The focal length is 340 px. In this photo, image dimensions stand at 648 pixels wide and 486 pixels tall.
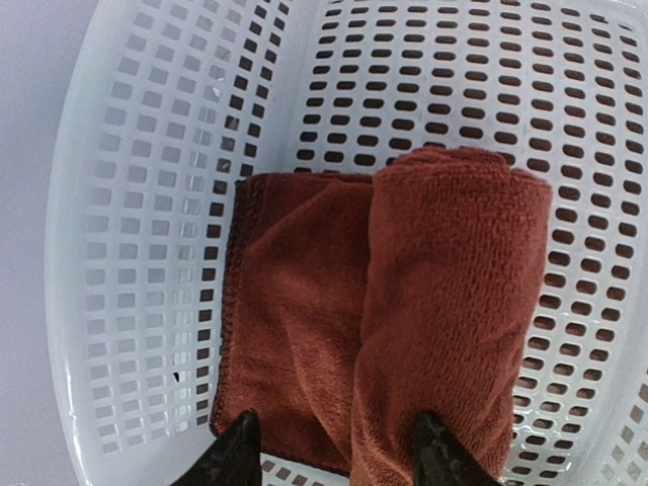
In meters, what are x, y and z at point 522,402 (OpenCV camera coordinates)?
(0.088, 0.069, 0.131)

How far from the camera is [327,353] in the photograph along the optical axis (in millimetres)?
149

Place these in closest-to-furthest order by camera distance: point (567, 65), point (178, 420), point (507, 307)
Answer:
point (507, 307) < point (567, 65) < point (178, 420)

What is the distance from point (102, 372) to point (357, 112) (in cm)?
16.9

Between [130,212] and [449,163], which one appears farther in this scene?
[130,212]

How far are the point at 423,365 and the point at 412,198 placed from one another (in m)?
0.048

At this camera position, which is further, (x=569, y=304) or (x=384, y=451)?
(x=569, y=304)

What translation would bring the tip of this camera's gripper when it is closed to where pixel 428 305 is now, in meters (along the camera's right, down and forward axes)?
(0.026, -0.039, -0.002)

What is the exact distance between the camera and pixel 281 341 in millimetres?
157

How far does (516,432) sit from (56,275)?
0.210 meters

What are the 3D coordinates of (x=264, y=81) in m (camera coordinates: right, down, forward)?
(-0.035, -0.088, 0.158)

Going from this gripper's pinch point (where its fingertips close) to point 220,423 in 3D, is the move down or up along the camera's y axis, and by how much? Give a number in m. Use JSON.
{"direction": "down", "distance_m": 0.042}

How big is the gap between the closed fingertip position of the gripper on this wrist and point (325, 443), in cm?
7.4

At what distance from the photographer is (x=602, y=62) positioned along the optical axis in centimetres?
10.8

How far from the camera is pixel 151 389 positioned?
0.458 feet

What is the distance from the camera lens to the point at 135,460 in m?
0.134

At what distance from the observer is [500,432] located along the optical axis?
0.297 ft

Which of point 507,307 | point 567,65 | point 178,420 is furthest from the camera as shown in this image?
point 178,420

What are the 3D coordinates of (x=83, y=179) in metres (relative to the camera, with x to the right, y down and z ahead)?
(-0.093, -0.028, 0.102)

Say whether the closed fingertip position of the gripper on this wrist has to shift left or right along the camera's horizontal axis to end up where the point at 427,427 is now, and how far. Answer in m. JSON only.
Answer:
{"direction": "right", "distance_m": 0.024}

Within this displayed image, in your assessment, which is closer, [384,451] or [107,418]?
[384,451]

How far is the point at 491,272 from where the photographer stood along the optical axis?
0.086 metres

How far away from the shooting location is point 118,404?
0.126 metres

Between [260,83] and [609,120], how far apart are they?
0.170 meters

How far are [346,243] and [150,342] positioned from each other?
0.100 metres

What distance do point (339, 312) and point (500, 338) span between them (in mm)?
75

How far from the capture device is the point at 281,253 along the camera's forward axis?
0.153m
